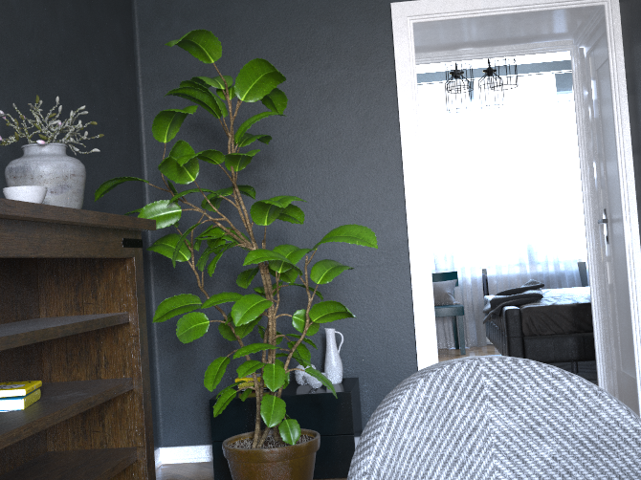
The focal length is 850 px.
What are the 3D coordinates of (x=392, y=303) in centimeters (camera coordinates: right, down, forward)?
(37, 32, 432)

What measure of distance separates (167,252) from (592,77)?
2878 millimetres

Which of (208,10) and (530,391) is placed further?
(208,10)

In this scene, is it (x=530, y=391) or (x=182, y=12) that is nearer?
(x=530, y=391)

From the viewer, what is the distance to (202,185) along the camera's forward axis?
4.45 metres

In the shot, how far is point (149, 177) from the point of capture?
4.49 meters

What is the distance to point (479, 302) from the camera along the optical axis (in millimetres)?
8737

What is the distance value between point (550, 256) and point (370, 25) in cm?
494

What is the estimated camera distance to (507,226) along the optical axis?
8693 millimetres

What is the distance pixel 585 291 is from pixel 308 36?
3285mm

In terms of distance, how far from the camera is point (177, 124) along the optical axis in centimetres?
341

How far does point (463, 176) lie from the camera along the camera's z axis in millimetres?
8756

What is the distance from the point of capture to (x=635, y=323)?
164 inches

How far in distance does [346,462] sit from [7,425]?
1.93 m

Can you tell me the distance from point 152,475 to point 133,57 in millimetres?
2332

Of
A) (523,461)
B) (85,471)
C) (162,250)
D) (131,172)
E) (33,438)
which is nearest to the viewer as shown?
(523,461)

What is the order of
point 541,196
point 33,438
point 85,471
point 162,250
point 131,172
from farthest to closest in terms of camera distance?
point 541,196, point 131,172, point 162,250, point 33,438, point 85,471

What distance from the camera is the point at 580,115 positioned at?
514cm

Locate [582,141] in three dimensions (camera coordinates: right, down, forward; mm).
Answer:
(1599, -599, 5129)

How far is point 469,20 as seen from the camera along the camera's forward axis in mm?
4567

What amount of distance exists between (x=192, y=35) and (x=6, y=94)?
0.71 m

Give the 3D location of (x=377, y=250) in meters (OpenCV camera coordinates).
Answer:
(0.29, 0.05, 4.34)

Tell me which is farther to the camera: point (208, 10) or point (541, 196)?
point (541, 196)
